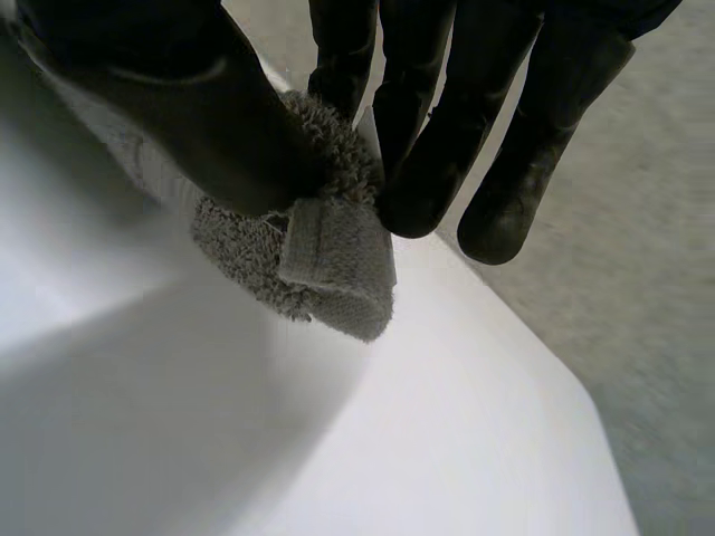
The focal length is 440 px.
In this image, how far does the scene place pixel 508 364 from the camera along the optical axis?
19.28 inches

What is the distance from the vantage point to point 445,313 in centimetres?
47.8

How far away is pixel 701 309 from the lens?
0.56 m

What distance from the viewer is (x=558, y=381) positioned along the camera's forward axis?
55.3cm

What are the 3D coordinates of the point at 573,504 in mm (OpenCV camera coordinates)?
(180, 196, 356)

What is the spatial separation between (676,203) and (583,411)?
0.28m

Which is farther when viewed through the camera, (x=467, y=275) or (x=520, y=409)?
(x=467, y=275)

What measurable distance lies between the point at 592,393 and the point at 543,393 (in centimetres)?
19.0

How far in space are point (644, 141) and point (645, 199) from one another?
0.235 ft

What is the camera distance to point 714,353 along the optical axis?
0.56 meters

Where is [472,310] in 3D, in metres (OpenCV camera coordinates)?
(0.143, 0.057, 0.533)

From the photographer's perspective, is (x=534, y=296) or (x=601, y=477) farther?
(x=534, y=296)

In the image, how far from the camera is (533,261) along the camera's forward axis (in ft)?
2.01

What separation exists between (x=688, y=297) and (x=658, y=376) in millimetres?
116

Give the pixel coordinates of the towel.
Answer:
(334, 268)

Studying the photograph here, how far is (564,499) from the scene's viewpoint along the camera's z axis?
1.159 feet

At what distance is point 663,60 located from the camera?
0.51m

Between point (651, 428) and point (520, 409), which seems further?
point (651, 428)
